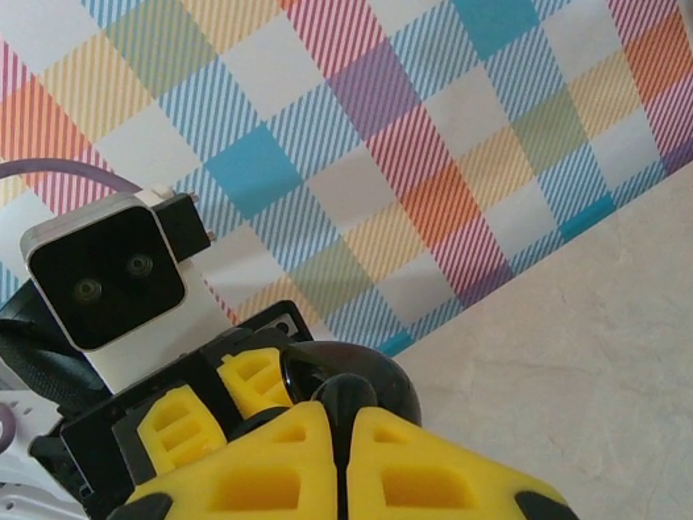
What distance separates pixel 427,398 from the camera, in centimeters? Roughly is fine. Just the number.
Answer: 60
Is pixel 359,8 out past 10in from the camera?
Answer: Yes.
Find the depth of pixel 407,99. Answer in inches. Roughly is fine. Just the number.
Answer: 25
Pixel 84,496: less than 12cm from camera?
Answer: No.
